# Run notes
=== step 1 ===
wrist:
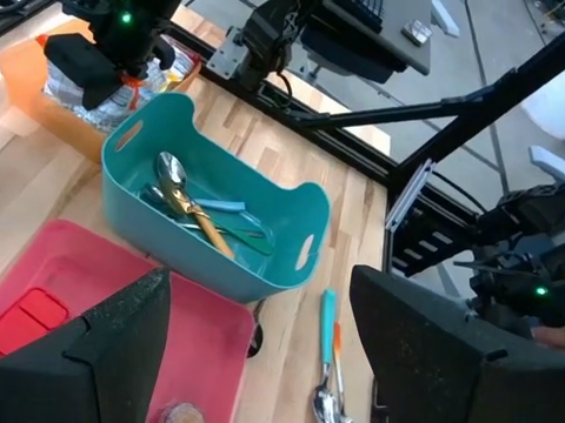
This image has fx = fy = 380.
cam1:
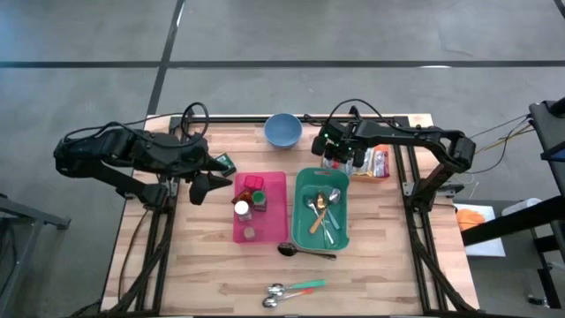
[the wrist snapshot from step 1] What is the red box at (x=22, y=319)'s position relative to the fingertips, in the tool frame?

7.4 inches to the left, 5.5 inches down, 7.0 inches forward

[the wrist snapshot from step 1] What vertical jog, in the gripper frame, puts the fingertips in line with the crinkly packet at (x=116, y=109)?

0.6 inches up

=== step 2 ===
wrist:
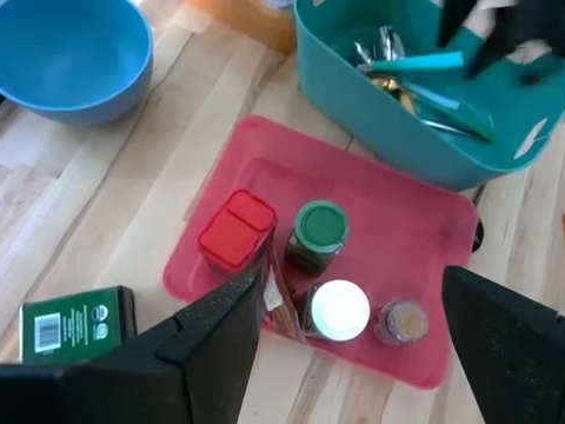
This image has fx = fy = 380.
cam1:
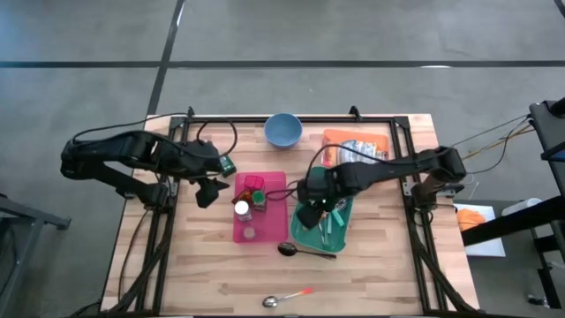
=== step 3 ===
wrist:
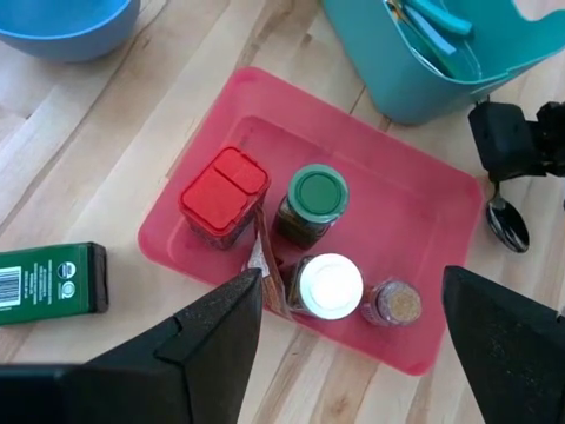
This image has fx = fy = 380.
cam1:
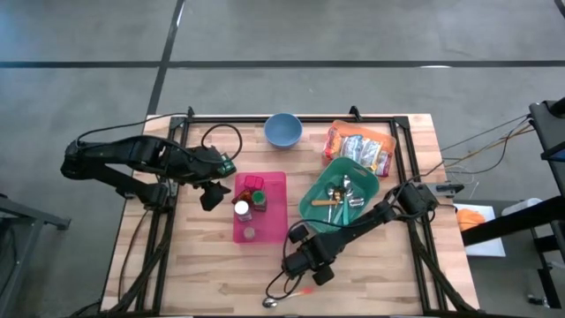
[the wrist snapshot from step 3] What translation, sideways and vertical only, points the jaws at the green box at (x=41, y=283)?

8.9 inches to the left, 3.7 inches down

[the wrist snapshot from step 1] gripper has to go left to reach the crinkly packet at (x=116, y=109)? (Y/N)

Y

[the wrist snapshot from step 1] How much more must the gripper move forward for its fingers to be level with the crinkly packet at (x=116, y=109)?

16.2 inches

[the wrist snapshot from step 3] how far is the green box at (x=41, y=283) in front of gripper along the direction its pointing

6.3 inches

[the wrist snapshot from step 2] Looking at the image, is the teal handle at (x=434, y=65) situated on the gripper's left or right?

right

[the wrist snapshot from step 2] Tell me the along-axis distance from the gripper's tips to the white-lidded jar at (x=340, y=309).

5.8 inches

